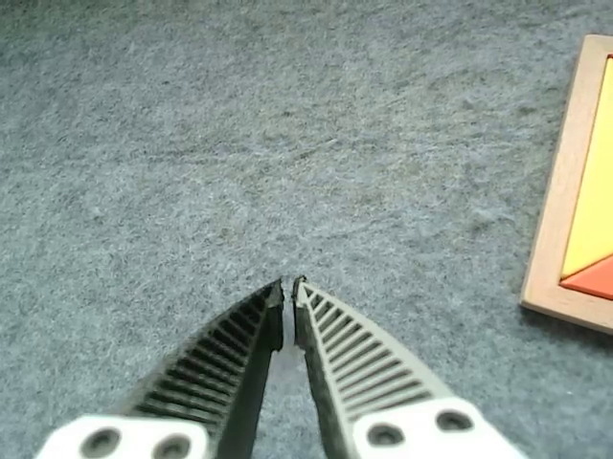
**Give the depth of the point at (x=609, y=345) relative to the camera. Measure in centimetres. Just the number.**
14.5

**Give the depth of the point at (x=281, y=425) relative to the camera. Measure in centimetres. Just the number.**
16.1

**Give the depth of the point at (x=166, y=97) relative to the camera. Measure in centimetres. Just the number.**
24.0

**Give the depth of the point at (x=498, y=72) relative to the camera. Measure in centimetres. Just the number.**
19.4

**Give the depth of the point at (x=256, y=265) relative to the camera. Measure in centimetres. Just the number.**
18.8

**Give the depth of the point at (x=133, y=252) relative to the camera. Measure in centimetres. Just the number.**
20.7

